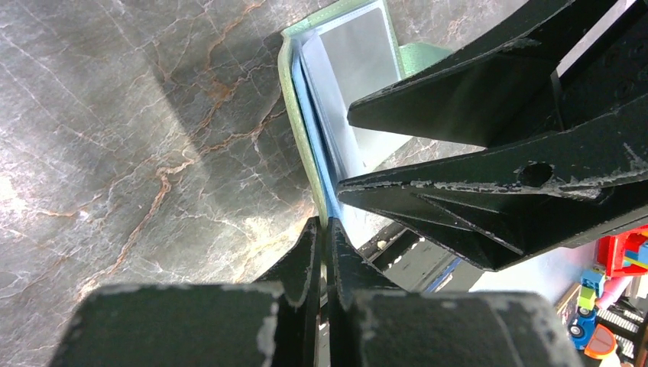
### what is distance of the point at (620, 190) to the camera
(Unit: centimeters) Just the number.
9

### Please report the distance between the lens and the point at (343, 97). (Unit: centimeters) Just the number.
19

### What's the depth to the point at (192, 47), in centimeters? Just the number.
15

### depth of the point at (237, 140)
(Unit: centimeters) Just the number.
17

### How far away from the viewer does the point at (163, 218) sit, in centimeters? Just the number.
15

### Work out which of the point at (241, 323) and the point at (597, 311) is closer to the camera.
point at (241, 323)

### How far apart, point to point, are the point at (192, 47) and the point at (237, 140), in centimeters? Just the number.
5

